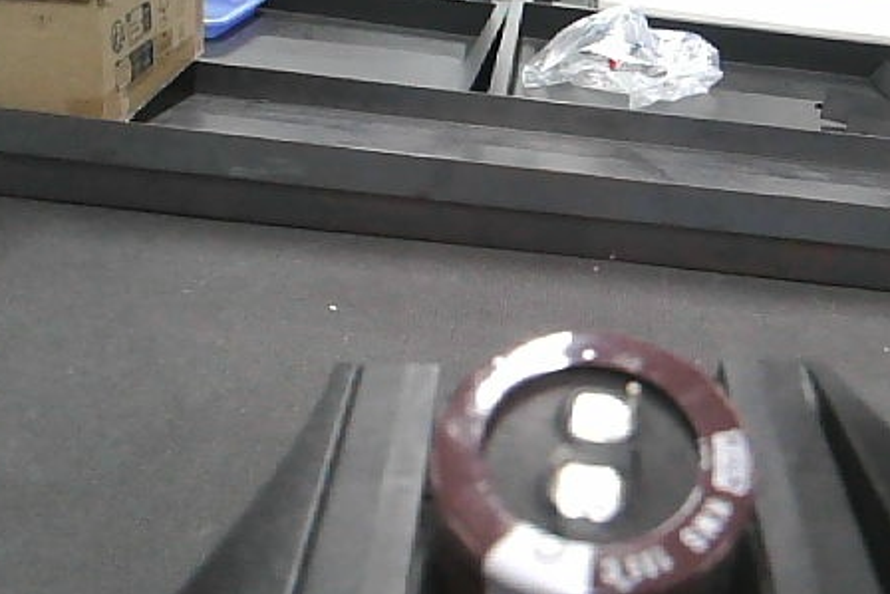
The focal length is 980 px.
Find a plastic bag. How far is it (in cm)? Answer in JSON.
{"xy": [610, 50], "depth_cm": 153.4}
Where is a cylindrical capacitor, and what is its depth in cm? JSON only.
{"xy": [593, 471], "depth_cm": 9.0}
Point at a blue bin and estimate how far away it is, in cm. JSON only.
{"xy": [227, 4], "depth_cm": 164.6}
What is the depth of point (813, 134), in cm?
106.2
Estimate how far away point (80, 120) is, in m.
0.77
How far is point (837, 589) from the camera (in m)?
0.08
